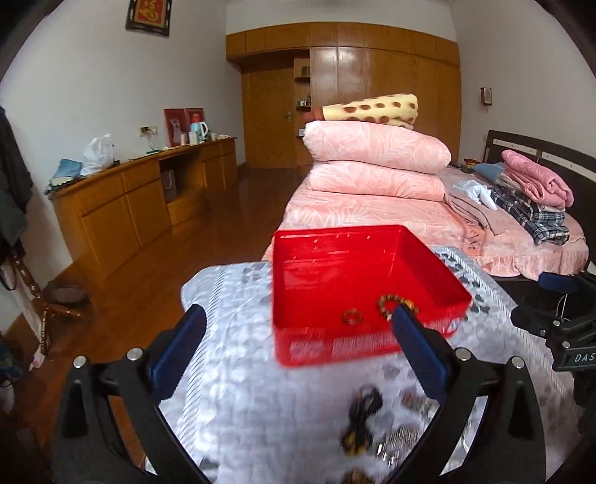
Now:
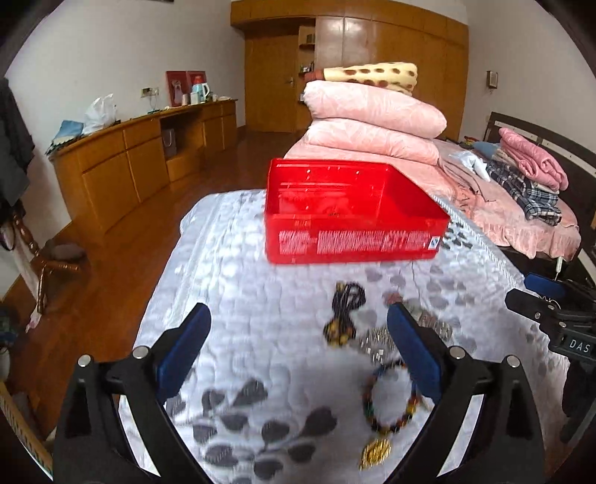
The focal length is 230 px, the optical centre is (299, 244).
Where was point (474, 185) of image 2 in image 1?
[483, 220]
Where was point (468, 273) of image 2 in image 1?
[486, 346]
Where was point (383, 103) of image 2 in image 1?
[386, 142]
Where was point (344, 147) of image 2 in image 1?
[348, 191]
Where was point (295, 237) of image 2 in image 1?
[308, 346]
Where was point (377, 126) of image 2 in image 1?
[381, 166]
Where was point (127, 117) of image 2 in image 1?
[126, 156]
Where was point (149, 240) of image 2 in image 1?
[152, 289]
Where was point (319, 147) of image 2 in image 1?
[322, 193]
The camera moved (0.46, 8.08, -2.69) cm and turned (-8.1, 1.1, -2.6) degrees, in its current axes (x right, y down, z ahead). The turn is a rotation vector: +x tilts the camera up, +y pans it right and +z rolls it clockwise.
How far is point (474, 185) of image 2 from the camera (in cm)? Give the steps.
Same point in image 1: (483, 220)
Lens distortion: too large to triangulate
Estimated depth ≈ 73.5 cm
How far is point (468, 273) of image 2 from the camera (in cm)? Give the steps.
Same point in image 1: (486, 346)
Lens distortion: too large to triangulate
Estimated depth ≈ 27.1 cm
